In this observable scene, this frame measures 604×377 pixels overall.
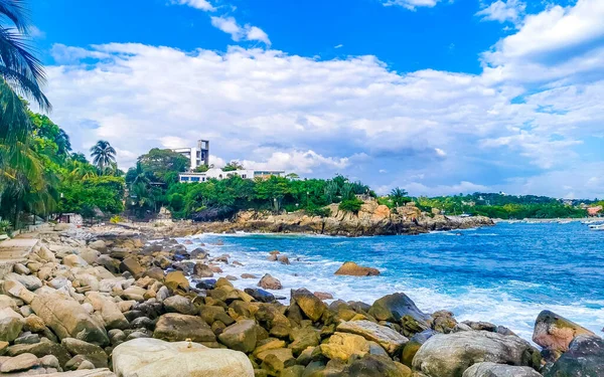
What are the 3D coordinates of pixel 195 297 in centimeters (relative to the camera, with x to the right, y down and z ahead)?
(-310, 317, 1282)

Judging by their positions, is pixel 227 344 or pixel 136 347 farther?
pixel 227 344

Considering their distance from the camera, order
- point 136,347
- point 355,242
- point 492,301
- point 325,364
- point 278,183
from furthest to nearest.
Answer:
point 278,183
point 355,242
point 492,301
point 325,364
point 136,347

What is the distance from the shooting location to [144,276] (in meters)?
15.7

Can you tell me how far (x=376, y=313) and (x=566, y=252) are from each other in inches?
1225

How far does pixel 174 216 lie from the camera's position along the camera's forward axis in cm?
6988

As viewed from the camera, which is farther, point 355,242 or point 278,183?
point 278,183

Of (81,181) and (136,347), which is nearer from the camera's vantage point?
(136,347)

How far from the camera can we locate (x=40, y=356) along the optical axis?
304 inches

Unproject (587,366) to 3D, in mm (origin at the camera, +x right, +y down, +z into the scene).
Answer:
(3741, 2336, 5762)

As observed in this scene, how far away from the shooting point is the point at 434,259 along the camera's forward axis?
99.3 ft

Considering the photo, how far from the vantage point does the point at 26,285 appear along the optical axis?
11.2 m

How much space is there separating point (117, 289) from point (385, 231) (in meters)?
50.2

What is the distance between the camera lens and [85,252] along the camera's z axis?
62.2 ft

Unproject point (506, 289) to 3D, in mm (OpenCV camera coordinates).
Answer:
(8622, 4237, 18500)

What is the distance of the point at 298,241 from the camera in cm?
4597

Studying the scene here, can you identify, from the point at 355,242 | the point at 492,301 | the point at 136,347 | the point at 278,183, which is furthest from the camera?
the point at 278,183

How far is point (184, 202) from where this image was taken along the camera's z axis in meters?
70.3

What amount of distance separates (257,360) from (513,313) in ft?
29.6

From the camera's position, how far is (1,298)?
9398 millimetres

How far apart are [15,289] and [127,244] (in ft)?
65.2

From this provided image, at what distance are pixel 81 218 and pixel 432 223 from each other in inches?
1969

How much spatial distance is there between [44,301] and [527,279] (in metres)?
20.5
